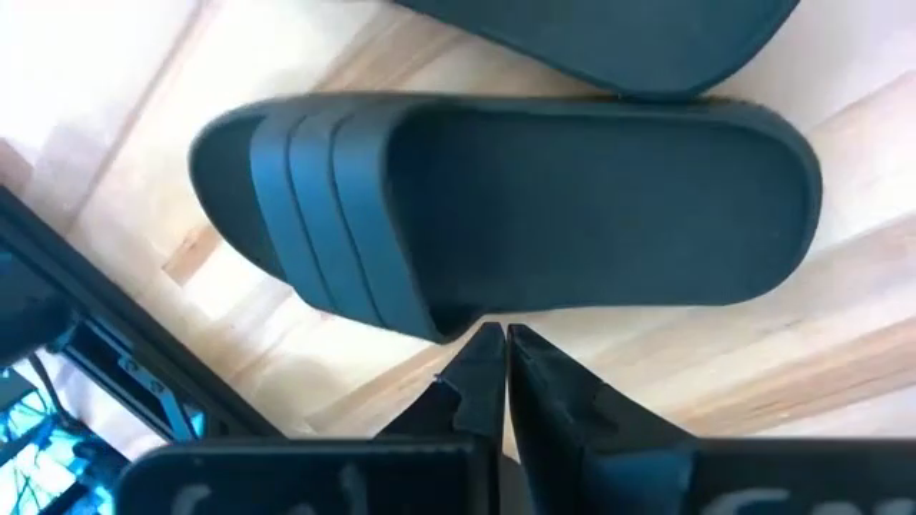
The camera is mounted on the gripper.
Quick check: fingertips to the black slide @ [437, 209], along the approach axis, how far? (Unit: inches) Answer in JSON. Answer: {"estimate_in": 3.4}
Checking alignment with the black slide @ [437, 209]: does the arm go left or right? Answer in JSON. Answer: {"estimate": "left"}
